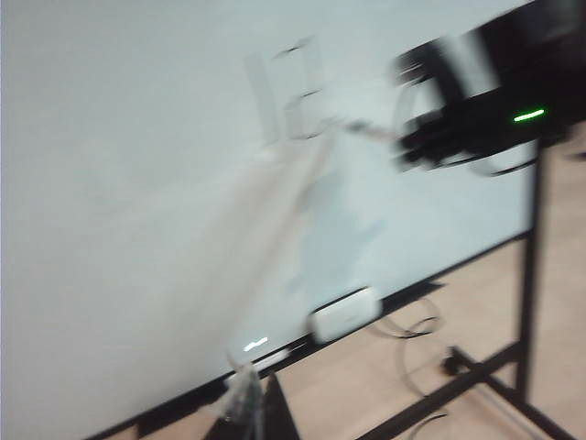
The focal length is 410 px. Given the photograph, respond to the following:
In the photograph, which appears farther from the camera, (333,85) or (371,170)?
(371,170)

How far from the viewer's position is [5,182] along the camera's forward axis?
46.3cm

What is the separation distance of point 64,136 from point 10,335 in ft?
0.862

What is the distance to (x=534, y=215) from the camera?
920 millimetres

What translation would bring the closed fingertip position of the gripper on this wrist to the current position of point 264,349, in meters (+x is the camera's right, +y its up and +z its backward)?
(-0.054, -0.181, -0.614)

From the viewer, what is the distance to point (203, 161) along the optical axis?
556 millimetres

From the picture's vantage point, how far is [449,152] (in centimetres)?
44.1

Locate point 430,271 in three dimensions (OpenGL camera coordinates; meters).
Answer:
(0.260, -0.102, -0.835)

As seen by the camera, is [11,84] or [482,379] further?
[482,379]

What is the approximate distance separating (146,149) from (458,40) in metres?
0.522

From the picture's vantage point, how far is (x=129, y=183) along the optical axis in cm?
52.4

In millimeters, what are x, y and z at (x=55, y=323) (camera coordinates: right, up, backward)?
(-318, -132, -541)

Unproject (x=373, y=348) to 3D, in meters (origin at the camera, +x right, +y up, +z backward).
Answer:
(0.280, -0.496, -1.619)

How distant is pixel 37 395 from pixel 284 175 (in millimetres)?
454

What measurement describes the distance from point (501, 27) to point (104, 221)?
478 mm

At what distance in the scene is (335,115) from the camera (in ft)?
2.044

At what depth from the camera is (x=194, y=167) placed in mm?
553

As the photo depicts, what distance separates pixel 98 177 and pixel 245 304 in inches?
11.41

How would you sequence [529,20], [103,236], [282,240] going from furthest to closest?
[282,240]
[103,236]
[529,20]

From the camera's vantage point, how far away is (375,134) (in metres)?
0.666

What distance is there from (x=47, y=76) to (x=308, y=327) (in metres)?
0.532

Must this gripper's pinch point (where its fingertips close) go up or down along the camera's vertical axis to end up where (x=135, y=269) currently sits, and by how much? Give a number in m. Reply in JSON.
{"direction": "down", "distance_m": 0.027}

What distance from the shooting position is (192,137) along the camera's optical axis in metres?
0.540

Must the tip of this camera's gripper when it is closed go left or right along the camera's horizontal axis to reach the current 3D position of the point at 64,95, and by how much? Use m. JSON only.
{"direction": "left", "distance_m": 0.252}

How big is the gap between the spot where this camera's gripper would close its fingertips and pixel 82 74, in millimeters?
478

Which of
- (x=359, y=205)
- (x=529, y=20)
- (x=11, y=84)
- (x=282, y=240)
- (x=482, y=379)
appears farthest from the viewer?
(x=482, y=379)

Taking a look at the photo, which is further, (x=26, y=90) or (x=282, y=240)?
(x=282, y=240)
